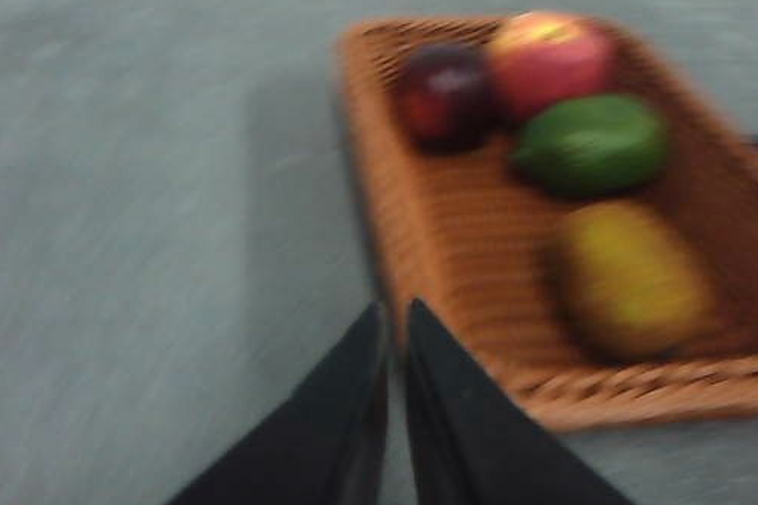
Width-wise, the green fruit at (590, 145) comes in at 0.054 metres.
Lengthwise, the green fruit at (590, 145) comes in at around 0.082 metres.
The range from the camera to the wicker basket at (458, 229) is 0.362 metres.
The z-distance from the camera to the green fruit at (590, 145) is 0.360 metres.
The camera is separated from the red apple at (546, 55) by 0.396 metres.
